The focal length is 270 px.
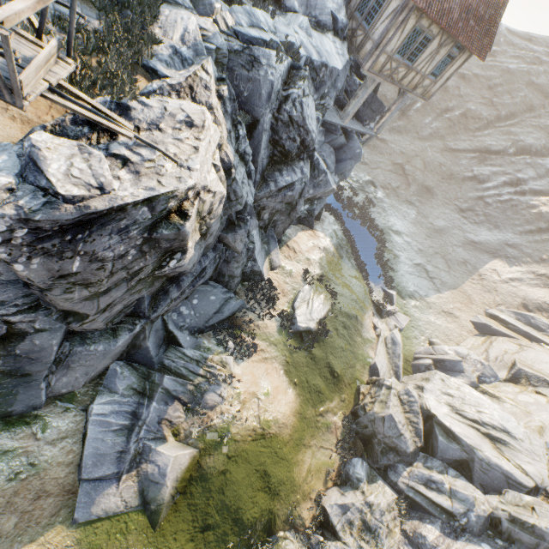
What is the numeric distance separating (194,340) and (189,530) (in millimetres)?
5834

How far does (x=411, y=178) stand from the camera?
30891 mm

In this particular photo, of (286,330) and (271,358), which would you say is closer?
(271,358)

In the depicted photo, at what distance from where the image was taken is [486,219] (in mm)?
30359

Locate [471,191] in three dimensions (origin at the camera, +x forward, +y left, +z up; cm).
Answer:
(3153, -2261, 951)

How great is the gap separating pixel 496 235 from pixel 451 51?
21890mm

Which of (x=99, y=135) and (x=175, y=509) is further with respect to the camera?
(x=175, y=509)

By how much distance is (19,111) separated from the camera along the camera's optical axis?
4254 millimetres

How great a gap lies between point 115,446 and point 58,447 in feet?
4.56

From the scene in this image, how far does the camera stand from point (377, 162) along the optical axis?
101ft

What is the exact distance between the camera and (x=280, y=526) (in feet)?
32.9

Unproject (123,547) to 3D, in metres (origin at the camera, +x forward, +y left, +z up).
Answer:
(7.49, 4.11, -7.46)

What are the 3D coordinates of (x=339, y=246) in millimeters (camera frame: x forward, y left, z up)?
(21328, -5032, 2166)

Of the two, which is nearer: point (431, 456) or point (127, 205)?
point (127, 205)

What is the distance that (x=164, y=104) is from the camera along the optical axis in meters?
4.95

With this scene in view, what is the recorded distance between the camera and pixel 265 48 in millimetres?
9453

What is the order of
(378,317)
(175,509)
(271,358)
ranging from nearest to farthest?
(175,509) < (271,358) < (378,317)

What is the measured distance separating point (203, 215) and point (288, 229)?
1168 cm

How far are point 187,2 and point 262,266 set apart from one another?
9.53 meters

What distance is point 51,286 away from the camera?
4.47 meters

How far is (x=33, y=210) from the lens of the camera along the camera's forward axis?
3.52 metres

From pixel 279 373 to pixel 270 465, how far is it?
3.55 m

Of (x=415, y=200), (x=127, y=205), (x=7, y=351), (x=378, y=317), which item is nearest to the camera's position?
(x=127, y=205)
